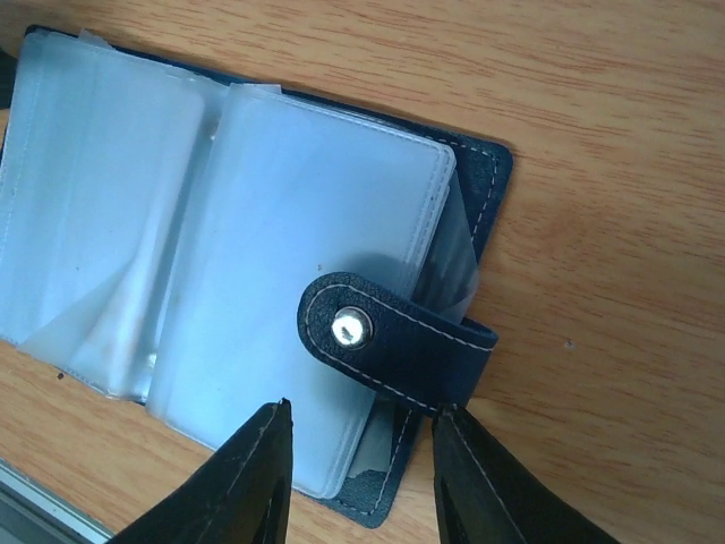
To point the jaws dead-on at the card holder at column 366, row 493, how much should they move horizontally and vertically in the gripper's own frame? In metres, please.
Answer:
0.001m to the right, then 0.032m down.
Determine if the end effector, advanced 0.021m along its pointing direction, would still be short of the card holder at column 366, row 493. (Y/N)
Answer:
N.
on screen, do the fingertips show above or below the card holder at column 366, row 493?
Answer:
Above.
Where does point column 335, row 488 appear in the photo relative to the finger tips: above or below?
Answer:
Below.
